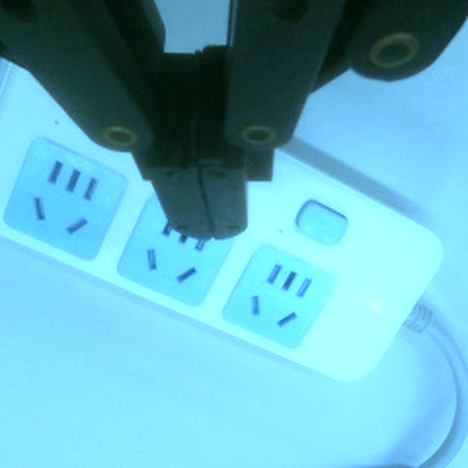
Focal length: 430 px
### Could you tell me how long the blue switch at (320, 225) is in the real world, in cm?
1.9 cm

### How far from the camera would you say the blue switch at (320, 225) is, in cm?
15.1 cm

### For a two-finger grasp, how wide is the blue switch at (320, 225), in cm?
1.2 cm

